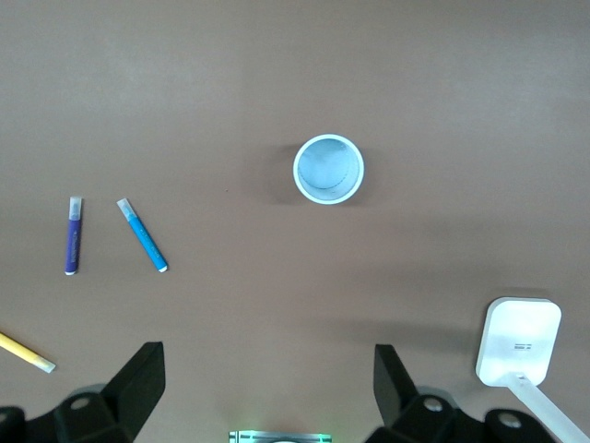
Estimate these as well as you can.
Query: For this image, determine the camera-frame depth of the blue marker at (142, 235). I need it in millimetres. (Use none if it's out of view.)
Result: ~573 mm
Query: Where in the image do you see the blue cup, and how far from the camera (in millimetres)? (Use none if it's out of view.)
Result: (327, 167), 549 mm
